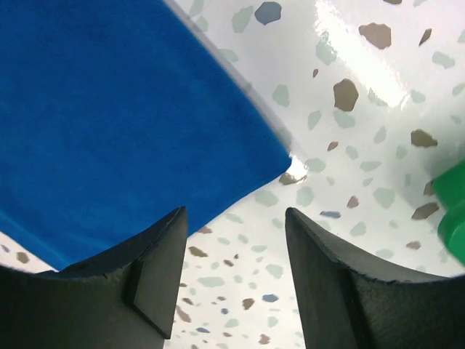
Q1. How much left-right adjustment before the fingers are lined up with the blue towel near (123, 123)?
[a] left by 86 millimeters
[b] right by 86 millimeters
A1. a

Q2. How far does the hand have to reach forward to get level with the blue towel near (123, 123)?
[a] 87 millimeters
[b] 143 millimeters
A2. a

